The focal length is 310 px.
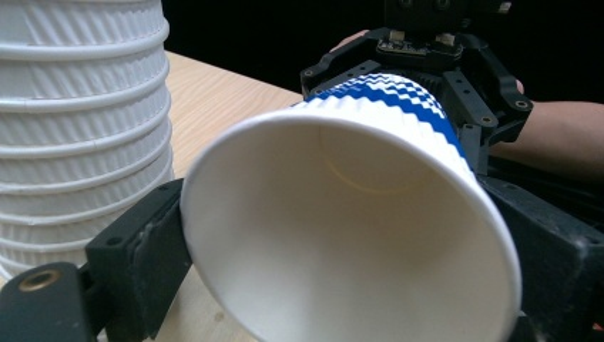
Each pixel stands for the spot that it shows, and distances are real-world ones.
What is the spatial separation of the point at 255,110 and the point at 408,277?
39.8cm

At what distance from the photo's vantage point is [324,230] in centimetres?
10.5

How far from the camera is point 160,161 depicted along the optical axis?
0.448ft

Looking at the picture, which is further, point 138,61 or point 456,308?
point 138,61

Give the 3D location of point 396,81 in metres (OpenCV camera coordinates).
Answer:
(0.033, -0.031, 0.109)

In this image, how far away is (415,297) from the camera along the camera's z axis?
0.264ft

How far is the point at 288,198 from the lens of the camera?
98mm

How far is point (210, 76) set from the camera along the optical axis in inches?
20.18

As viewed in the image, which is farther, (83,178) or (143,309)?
(83,178)

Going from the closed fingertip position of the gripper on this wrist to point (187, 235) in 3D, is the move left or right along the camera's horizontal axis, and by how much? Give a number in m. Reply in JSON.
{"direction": "left", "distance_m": 0.038}

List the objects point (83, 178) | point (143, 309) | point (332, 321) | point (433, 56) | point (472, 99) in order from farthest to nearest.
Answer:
1. point (433, 56)
2. point (472, 99)
3. point (83, 178)
4. point (332, 321)
5. point (143, 309)

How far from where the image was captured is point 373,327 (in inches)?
3.18

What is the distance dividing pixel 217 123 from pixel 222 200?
0.340m

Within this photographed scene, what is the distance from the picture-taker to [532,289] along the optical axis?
60 mm

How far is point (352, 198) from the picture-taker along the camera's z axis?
117 mm

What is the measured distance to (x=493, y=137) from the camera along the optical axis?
14.2 cm

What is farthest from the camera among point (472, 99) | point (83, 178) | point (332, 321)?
point (472, 99)

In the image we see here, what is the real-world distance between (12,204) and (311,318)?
0.107 m

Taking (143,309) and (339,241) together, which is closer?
(143,309)

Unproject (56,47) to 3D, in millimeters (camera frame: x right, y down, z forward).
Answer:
(-67, -34, 83)

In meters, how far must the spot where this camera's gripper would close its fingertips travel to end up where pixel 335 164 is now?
0.012

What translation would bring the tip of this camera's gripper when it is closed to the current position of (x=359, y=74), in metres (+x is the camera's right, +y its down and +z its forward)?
(0.023, -0.062, 0.061)

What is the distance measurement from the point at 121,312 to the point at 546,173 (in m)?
0.412

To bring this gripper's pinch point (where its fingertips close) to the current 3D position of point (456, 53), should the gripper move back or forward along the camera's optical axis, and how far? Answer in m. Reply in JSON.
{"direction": "forward", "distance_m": 0.058}

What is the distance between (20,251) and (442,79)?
0.687 ft

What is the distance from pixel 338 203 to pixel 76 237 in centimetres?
10.2

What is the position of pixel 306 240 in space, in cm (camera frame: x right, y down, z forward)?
(0.2, 2.2, 9.9)
